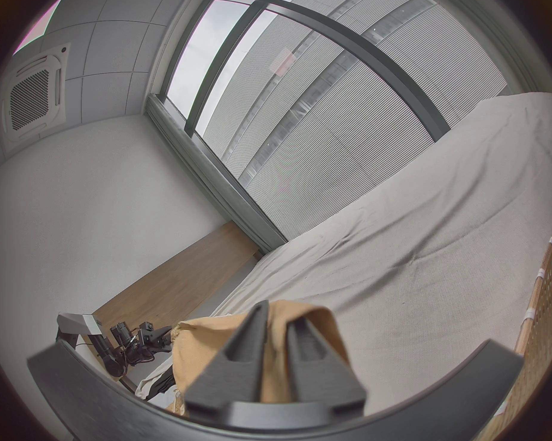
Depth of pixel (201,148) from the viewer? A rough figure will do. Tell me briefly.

About 1.4 m from the camera.

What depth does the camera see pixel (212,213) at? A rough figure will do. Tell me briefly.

Pixel (212,213) sits about 1.5 m away.

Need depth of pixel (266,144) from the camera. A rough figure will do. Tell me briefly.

Estimated at 1.1 m.

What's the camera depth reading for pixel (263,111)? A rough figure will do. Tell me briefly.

That's 1.0 m.

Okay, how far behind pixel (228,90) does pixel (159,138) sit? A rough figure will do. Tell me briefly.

Depth difference is 0.4 m.

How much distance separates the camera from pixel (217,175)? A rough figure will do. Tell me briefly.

Estimated at 1.3 m.

